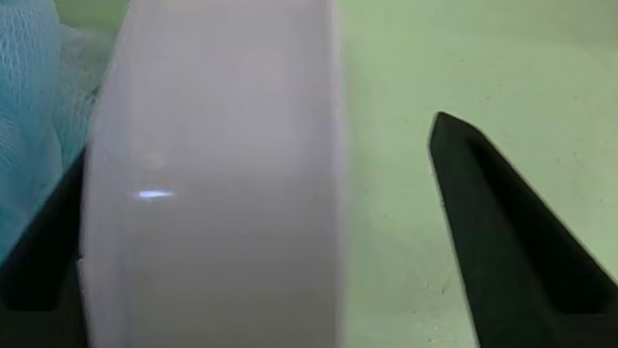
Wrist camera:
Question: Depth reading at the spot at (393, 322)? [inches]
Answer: 7.8 inches

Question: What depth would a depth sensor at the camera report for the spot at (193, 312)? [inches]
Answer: 3.6 inches

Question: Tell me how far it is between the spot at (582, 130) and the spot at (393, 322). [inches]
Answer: 3.5 inches

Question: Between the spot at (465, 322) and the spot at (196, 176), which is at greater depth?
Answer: the spot at (465, 322)

